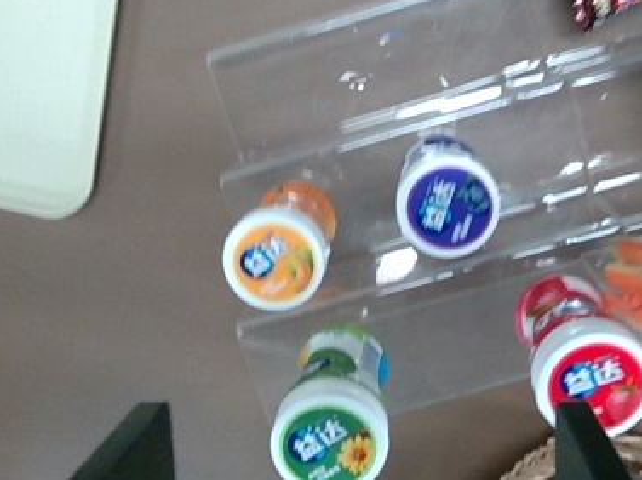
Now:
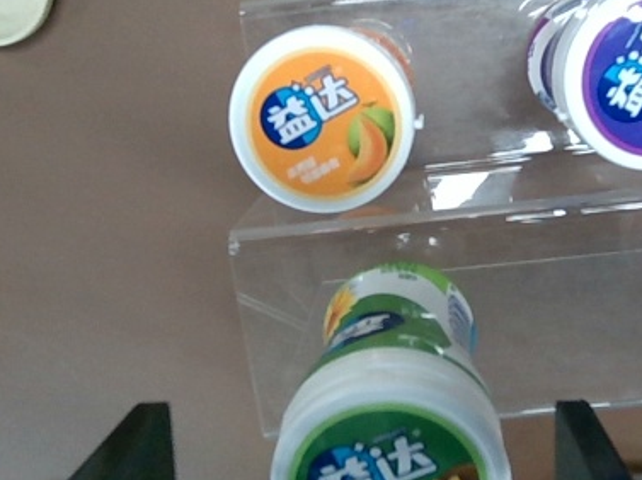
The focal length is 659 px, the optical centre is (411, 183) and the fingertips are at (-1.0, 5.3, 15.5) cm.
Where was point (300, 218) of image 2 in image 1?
[273, 313]
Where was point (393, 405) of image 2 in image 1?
[322, 406]
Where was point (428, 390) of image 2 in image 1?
[338, 396]
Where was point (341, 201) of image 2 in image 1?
[292, 302]
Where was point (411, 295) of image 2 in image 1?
[340, 346]
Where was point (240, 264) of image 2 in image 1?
[245, 342]
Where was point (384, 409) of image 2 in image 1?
[318, 408]
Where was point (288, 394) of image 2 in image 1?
[277, 407]
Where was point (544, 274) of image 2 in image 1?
[420, 319]
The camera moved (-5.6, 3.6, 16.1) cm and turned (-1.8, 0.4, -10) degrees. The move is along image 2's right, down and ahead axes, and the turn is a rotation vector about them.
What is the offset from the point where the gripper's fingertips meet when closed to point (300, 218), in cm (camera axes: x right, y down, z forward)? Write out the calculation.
In image 1: (273, 313)
Lens distortion: small
Without the rotation = (273, 313) rotated by (1.8, -0.4, 10) degrees = (250, 266)
Shift in x = 250 - 300 = -50 px
Pixels from centre = 250 - 411 = -161 px
Depth = (focal length * move right - pixels from centre * move ahead) / shift = (659 * (-5.6) - (-161) * 16.1) / (-50) = (-3690.4 - (-2592.1)) / (-50) = -1098.3 / (-50) = 22.0 cm
Right of the camera = (x - centre x) * depth / focal length = (300 - 411) * 22.0 / 659 = -3.7 cm
Down from the camera = (y - centre y) * depth / focal length = (218 - 183) * 22.0 / 659 = 1.2 cm
From the fingertips = (right, down, depth) - fingertips = (-3.7, 1.2, 22.0) - (-1.0, 5.3, 15.5) = (-2.7, -4.1, 6.5) cm
Between the fingers? no
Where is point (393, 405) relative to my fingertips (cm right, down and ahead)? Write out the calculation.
In image 1: (322, 406)
Lens distortion: small
Without the rotation = (322, 406) rotated by (1.8, -0.4, 10) degrees = (283, 365)
Shift in x = 283 - 393 = -110 px
Pixels from centre = 283 - 411 = -128 px
Depth = (focal length * move right - pixels from centre * move ahead) / shift = (659 * (-5.6) - (-128) * 16.1) / (-110) = (-3690.4 - (-2060.8)) / (-110) = -1629.6 / (-110) = 14.8 cm
Right of the camera = (x - centre x) * depth / focal length = (393 - 411) * 14.8 / 659 = -0.4 cm
Down from the camera = (y - centre y) * depth / focal length = (405 - 183) * 14.8 / 659 = 5.0 cm
From the fingertips = (right, down, depth) - fingertips = (-0.4, 5.0, 14.8) - (-1.0, 5.3, 15.5) = (0.6, -0.3, -0.7) cm
Between the fingers? yes
